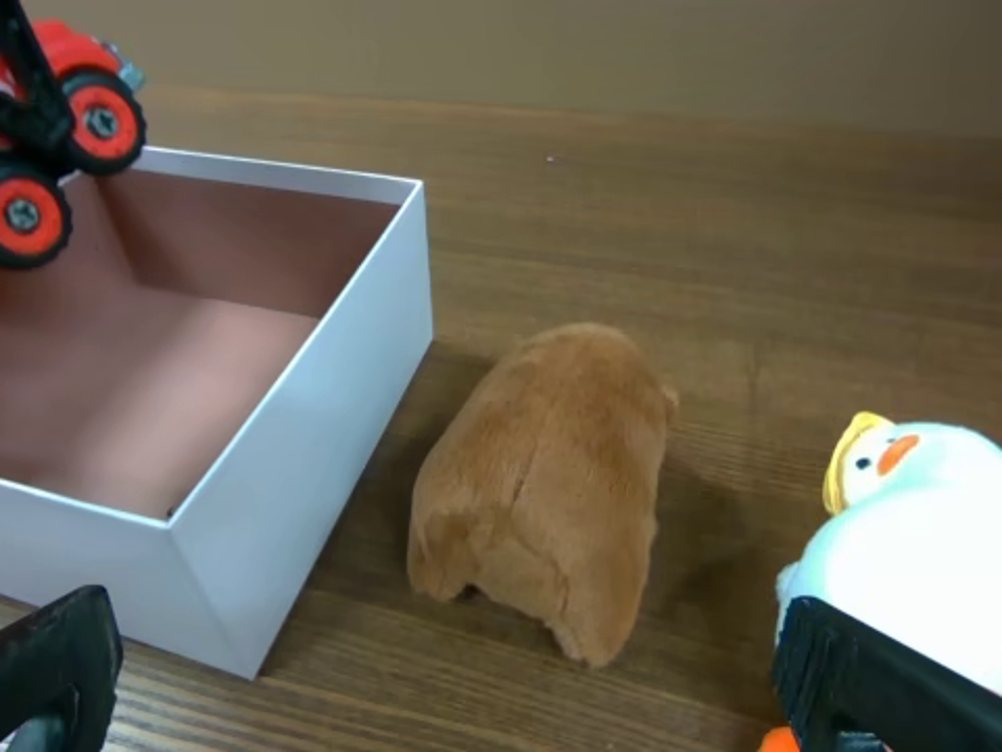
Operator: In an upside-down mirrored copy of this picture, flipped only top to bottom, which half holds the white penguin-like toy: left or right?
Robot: right
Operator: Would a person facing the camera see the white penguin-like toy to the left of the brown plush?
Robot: yes
